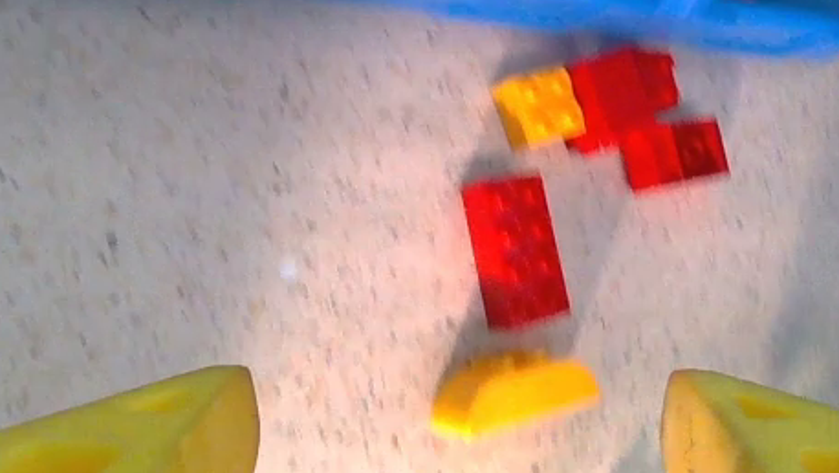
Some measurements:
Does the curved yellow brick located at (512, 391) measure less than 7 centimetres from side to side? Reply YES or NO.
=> YES
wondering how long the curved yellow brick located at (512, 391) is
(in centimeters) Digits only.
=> 6.5
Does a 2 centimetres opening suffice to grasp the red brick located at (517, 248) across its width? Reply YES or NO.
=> NO
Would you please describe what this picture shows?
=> Several red and yellow toy bricks lie on a pale speckled surface between two yellow gripper fingers, with something blue along the top edge.
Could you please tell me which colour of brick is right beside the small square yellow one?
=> A red brick
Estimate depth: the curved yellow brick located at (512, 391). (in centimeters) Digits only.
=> 27.3
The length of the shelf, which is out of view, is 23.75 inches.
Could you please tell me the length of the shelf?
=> 23.75 inches
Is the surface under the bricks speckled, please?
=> Yes, the surface is pale with darker speckles.
